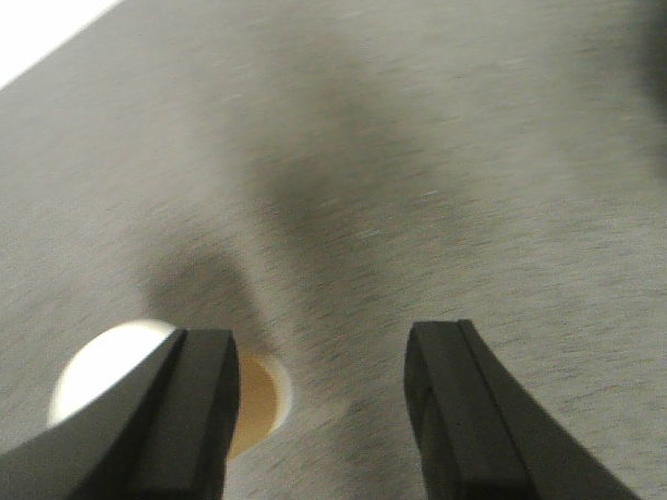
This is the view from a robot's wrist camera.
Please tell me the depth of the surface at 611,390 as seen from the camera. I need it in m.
0.322 m
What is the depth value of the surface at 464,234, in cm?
36.4 cm
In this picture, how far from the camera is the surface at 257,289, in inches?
15.8 in
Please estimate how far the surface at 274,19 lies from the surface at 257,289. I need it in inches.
8.9 in
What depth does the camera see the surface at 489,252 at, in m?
0.356 m
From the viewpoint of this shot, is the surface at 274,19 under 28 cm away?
no
